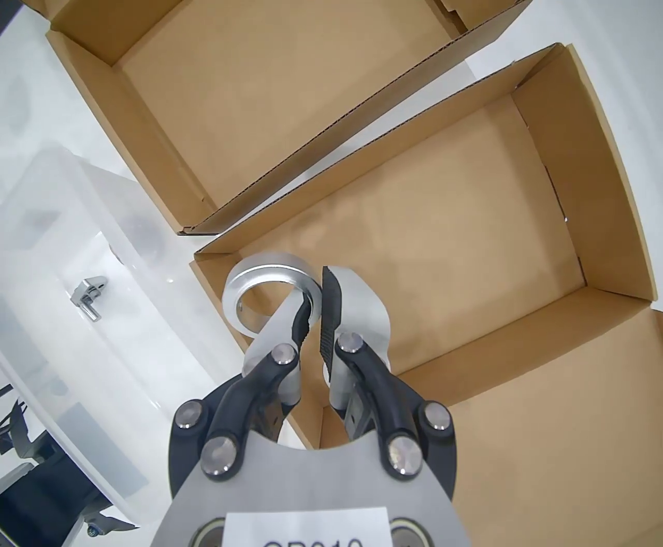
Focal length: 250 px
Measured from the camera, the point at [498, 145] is 0.216 metres away.
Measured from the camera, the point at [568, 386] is 0.187 metres away.
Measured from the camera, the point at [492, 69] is 0.207 metres away.
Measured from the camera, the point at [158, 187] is 0.189 metres away.
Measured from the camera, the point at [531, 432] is 0.194 metres away.
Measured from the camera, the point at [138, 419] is 0.317 metres away.
